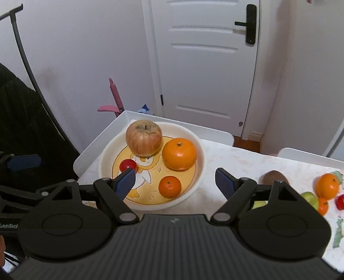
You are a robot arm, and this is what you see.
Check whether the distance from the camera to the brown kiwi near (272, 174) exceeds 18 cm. Yes
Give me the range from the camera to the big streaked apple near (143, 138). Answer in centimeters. Approx. 28.0 cm
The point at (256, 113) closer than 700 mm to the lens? No
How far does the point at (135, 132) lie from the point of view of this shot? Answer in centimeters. Approx. 28.4 cm
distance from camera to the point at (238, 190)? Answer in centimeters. Approx. 7.9 cm
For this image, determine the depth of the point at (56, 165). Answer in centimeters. Approx. 51.2 cm
